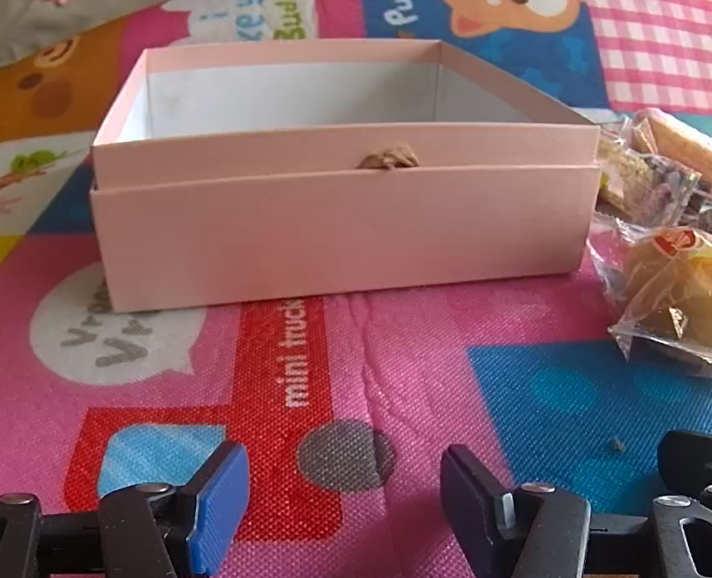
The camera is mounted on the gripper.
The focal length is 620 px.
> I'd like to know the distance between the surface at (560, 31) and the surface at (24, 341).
I get 46.8cm.
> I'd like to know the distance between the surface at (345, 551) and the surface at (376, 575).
I get 1.1cm.
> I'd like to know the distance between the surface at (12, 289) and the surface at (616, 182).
I get 30.2cm.
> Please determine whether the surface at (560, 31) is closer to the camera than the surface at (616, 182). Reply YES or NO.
NO
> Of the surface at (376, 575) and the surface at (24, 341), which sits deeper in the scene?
It would be the surface at (24, 341).
